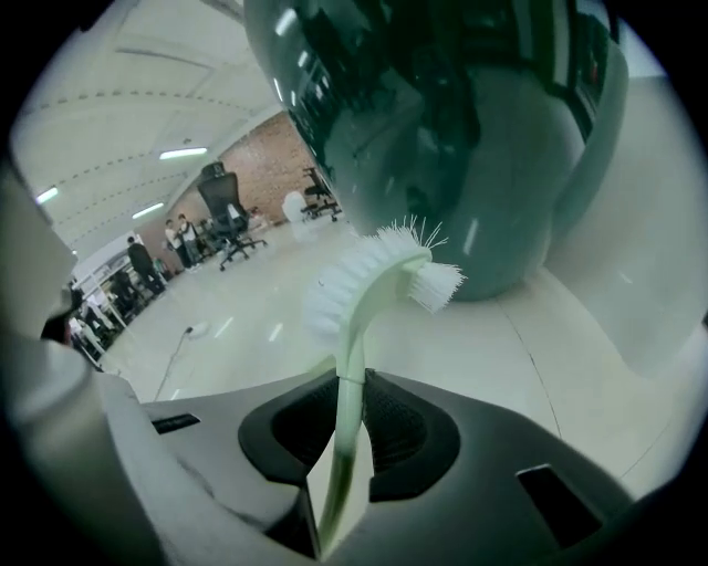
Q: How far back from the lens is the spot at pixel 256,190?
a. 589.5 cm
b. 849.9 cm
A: a.
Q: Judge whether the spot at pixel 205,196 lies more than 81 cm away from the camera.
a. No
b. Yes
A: b.
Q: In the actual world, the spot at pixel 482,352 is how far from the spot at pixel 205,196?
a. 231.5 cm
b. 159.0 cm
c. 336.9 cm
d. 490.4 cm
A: c.
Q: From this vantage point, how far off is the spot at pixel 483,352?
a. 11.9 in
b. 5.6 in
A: a.
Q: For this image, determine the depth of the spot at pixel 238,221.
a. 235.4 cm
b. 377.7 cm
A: a.
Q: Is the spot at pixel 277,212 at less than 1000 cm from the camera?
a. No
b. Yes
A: b.
